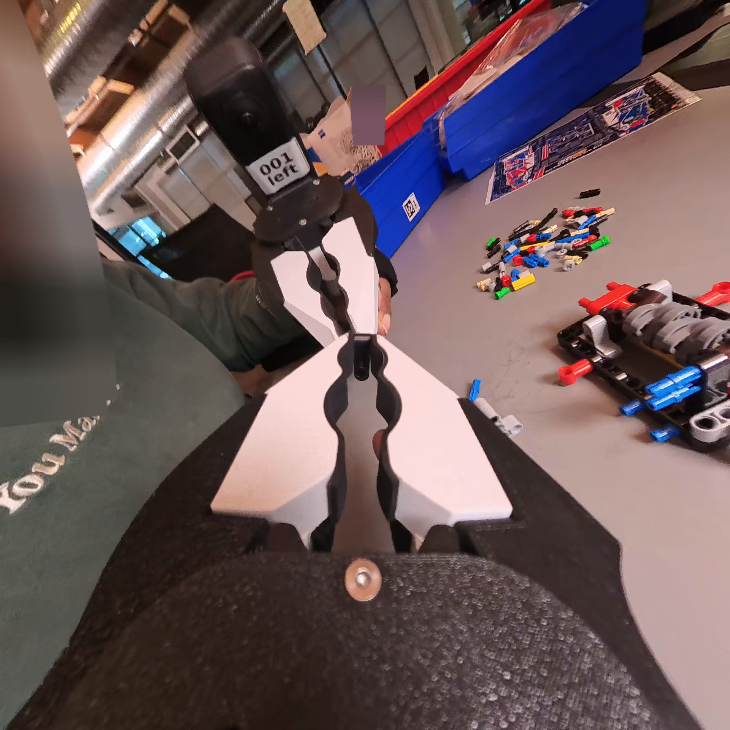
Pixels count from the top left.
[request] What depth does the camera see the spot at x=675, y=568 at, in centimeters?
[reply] 10 cm.
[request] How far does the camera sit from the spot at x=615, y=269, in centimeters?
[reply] 21 cm.
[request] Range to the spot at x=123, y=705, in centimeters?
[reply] 4 cm.
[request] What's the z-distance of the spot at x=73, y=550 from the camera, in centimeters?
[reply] 18 cm.
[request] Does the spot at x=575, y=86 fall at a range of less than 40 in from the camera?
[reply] Yes.
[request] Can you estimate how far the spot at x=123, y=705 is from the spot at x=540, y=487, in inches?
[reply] 3 in.
